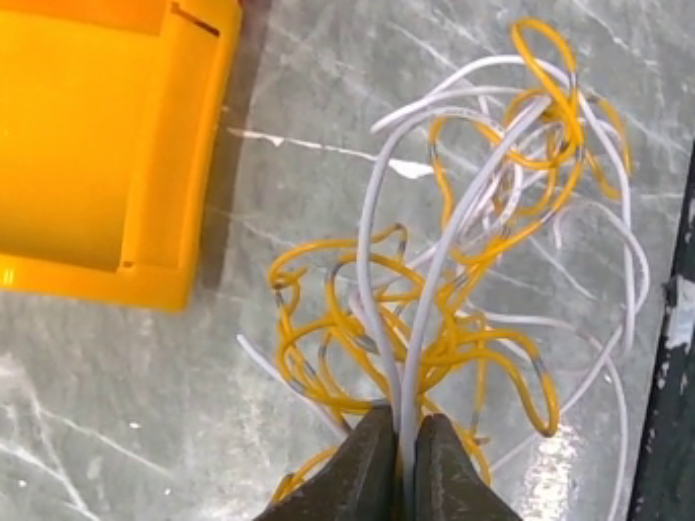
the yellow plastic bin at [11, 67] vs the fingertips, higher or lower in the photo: higher
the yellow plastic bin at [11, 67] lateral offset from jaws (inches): 6.7 left
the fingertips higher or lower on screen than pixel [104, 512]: higher
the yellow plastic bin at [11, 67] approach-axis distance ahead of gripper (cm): 20.2
